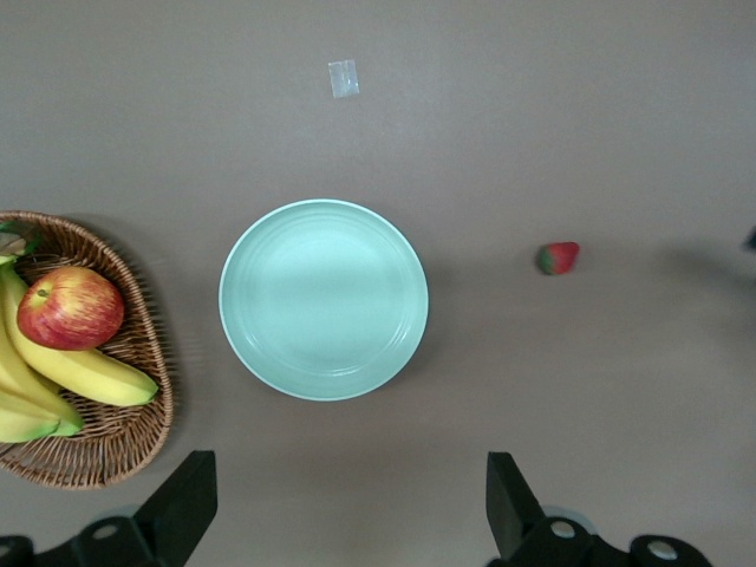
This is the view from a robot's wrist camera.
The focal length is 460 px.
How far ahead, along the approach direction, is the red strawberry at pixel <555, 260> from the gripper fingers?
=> 29.7cm.
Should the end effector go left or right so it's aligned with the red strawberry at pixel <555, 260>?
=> Right.
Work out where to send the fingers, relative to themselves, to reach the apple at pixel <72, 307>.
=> Left 24.6cm, then up 2.8cm, then forward 21.5cm.
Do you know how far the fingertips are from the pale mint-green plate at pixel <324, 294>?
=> 29.7cm.
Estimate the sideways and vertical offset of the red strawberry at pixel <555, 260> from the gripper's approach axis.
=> Right 18.3cm, then up 6.4cm.
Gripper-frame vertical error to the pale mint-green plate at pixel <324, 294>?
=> Up 3.1cm.
